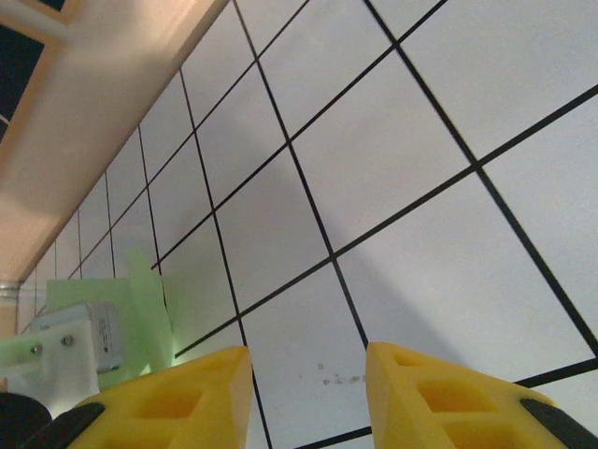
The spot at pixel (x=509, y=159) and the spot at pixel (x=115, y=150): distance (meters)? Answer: 0.500
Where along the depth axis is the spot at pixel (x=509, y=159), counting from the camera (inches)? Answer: 7.1
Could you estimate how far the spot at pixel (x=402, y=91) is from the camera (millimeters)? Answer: 225
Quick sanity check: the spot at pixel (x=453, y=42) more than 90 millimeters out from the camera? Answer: Yes
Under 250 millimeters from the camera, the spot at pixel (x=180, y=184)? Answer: No
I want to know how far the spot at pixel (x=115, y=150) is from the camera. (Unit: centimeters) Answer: 51.6
